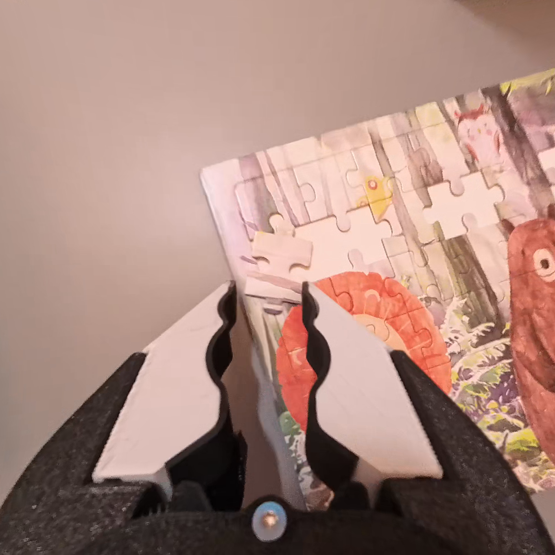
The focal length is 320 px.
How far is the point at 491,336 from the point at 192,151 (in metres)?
0.189

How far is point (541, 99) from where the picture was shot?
0.199 metres

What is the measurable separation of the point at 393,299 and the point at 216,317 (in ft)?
0.341

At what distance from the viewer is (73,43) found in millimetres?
187

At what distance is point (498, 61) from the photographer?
0.203m

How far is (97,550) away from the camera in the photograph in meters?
0.043

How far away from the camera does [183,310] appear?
0.161m

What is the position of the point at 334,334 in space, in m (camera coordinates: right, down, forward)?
(0.018, 0.019, 0.100)

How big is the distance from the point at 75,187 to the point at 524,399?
0.857 feet

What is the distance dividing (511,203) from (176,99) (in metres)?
0.193

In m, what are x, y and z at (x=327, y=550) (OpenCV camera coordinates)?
(0.008, 0.042, 0.043)

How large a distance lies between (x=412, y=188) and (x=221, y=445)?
16.8cm

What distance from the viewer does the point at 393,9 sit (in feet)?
0.671

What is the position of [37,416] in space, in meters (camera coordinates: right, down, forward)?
(-0.118, 0.069, 0.146)

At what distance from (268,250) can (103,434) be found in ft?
0.395

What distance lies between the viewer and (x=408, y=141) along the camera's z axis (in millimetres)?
189

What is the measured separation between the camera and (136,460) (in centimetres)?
6.0

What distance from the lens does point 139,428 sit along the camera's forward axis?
0.067 metres
